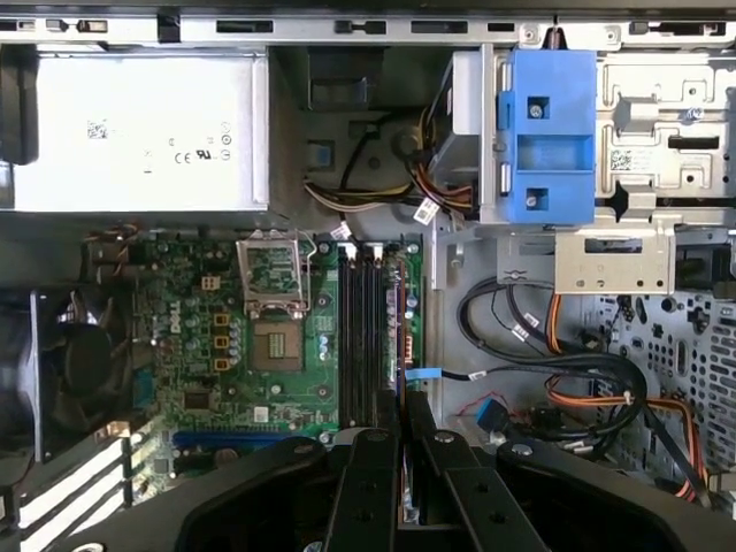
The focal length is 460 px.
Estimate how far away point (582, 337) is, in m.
0.379
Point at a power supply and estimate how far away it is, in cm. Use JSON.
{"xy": [138, 133], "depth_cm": 22.4}
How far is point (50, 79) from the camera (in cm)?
22.3
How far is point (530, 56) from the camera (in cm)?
21.1
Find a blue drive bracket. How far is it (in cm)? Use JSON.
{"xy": [550, 138], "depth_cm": 21.6}
